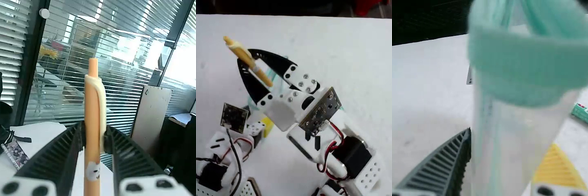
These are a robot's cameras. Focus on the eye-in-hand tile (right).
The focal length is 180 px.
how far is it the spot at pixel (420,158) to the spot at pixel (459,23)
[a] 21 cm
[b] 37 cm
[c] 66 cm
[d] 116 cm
c
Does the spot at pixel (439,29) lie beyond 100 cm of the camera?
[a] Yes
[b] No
b
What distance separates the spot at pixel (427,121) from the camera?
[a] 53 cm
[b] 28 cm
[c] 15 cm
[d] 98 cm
b
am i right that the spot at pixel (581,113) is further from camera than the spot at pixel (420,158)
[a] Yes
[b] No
a
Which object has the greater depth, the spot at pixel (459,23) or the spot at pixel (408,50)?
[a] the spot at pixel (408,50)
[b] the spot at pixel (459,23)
b
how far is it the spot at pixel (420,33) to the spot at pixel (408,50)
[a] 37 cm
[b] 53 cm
a
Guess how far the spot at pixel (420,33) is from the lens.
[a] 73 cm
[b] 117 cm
a
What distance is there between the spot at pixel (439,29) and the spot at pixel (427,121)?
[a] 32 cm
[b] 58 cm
b
